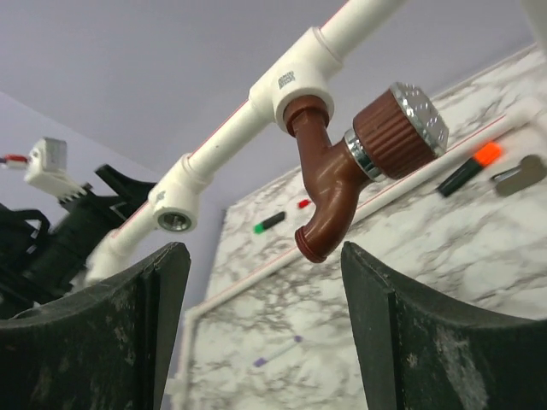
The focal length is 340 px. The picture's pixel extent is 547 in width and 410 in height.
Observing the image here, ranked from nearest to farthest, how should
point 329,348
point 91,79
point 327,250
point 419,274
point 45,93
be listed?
point 327,250 < point 419,274 < point 329,348 < point 91,79 < point 45,93

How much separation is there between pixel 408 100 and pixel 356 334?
9.2 centimetres

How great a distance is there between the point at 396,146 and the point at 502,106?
52.4 cm

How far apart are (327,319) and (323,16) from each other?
0.523m

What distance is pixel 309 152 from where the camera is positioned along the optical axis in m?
0.174

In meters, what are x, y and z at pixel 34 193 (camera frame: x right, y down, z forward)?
(-0.568, -0.033, 0.778)

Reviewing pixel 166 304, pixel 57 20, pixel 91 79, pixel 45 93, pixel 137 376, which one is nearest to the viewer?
pixel 137 376

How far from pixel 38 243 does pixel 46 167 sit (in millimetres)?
86

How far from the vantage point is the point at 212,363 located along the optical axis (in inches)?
30.74

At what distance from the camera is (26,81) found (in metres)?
0.764

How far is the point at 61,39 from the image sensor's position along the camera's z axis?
657 millimetres

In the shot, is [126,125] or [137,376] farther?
[126,125]

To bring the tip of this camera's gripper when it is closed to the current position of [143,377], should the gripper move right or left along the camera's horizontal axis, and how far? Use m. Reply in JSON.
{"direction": "left", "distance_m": 0.034}

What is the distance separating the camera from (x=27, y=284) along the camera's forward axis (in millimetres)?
355

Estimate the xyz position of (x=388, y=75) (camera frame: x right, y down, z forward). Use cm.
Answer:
(21.8, -25.6, 64.5)

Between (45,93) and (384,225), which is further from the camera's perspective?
(45,93)

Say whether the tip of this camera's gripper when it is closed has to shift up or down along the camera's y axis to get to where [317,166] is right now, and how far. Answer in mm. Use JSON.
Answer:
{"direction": "up", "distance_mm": 39}

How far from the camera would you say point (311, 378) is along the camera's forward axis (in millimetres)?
561

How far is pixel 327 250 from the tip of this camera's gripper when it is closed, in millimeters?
31

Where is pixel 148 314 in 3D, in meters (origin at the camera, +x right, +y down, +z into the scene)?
(-0.040, 0.034, 0.104)

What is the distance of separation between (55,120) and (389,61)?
2.706 feet

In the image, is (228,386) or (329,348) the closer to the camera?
(329,348)

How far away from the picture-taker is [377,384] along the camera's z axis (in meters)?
0.096

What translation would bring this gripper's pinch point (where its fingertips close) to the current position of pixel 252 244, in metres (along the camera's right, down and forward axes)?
(-0.057, 0.079, 0.741)

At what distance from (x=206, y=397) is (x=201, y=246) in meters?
0.445

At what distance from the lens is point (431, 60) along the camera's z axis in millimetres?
606

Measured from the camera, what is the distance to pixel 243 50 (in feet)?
2.088
